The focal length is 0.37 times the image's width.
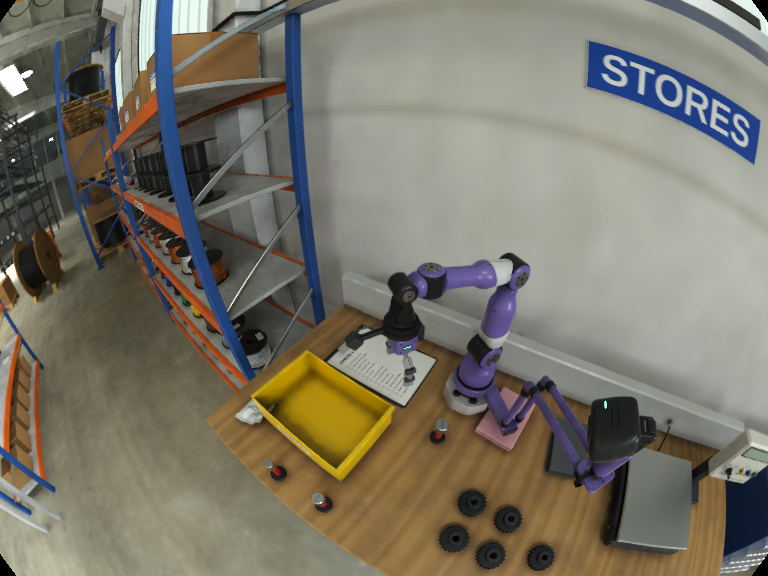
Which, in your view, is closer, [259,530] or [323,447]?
[323,447]

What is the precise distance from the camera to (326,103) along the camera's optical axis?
3.106 feet

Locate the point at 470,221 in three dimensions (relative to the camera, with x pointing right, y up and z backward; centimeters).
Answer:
(28.9, 22.2, -89.3)

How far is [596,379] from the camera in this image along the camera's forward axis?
65.1cm

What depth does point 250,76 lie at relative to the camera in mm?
743

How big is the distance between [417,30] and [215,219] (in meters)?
2.072

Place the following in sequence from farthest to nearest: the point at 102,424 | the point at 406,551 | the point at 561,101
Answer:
the point at 102,424
the point at 561,101
the point at 406,551

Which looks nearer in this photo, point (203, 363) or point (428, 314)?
point (428, 314)

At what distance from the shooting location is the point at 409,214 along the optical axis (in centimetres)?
101.5

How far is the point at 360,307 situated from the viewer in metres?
1.104

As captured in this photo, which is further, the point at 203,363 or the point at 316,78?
the point at 203,363

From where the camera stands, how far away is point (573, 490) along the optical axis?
1.614 ft

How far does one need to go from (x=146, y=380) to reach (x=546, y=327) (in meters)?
2.728

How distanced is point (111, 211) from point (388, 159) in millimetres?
5849

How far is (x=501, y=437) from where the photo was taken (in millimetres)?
641

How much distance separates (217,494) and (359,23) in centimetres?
231.0

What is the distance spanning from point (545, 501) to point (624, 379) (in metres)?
0.442

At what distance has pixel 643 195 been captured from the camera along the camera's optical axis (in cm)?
51.7

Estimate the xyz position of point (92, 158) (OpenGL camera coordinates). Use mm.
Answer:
(-4962, 2204, -2543)

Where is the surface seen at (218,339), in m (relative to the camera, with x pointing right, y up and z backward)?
(-0.927, -0.289, -1.373)

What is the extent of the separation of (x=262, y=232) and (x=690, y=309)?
6.364 feet

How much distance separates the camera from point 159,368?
5.809 feet

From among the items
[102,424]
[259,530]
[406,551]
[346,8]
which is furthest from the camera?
[102,424]
